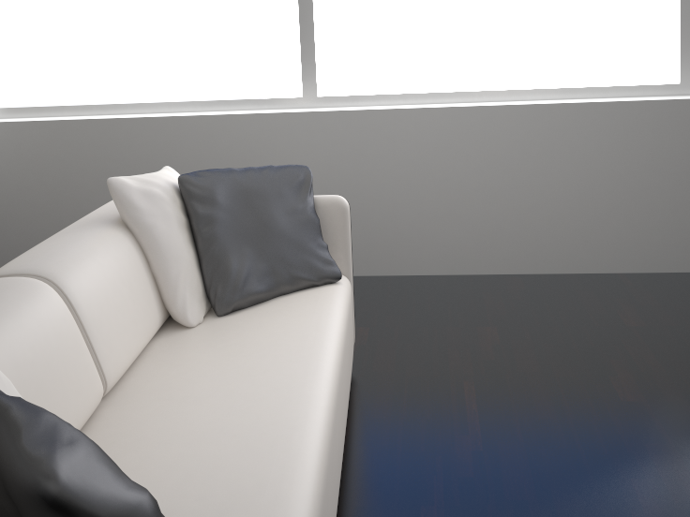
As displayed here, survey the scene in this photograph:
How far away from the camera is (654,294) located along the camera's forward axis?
390 centimetres

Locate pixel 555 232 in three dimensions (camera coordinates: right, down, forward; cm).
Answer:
(106, -13, 421)

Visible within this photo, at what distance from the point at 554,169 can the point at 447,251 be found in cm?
68

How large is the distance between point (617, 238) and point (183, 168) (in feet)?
7.38

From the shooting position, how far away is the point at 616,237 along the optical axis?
419 cm

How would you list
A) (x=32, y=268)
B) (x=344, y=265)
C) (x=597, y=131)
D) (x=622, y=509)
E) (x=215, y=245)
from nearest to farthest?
1. (x=32, y=268)
2. (x=622, y=509)
3. (x=215, y=245)
4. (x=344, y=265)
5. (x=597, y=131)

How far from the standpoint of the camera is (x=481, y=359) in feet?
10.7

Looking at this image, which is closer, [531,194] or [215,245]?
[215,245]

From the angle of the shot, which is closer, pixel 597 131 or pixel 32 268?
pixel 32 268

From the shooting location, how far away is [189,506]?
1.64 metres

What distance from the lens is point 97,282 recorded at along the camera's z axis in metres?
2.23

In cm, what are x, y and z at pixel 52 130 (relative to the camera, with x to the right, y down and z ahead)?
(-156, -68, 432)

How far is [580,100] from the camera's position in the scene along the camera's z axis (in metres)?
4.12

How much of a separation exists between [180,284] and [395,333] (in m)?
1.20

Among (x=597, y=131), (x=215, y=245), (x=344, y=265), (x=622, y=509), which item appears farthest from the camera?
(x=597, y=131)

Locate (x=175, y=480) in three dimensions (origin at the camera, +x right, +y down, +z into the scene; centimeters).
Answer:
(-34, 44, 174)

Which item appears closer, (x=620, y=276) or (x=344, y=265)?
(x=344, y=265)

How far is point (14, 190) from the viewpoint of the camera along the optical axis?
174 inches

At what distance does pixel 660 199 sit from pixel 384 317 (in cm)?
154

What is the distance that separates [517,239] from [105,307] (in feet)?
8.30

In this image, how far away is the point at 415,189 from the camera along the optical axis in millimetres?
4220

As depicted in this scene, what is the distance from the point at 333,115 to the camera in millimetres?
4156

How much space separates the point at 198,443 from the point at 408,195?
255 centimetres
